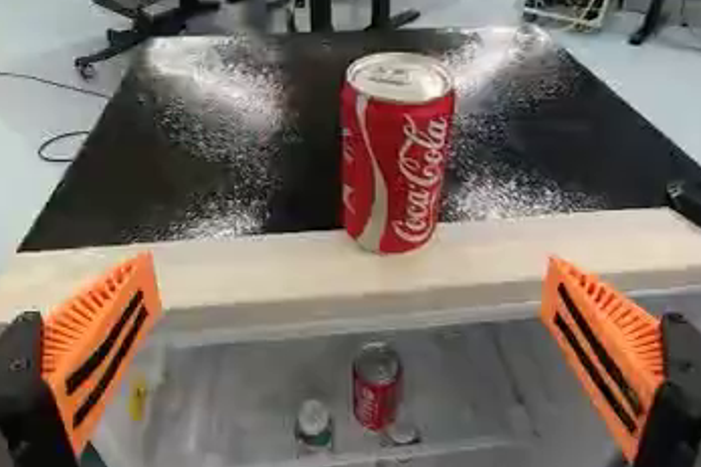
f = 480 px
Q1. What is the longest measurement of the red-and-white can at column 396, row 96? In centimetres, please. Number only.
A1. 11.3

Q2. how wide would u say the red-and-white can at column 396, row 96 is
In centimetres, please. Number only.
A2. 5.5

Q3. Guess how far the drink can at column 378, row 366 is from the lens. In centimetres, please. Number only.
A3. 55.4

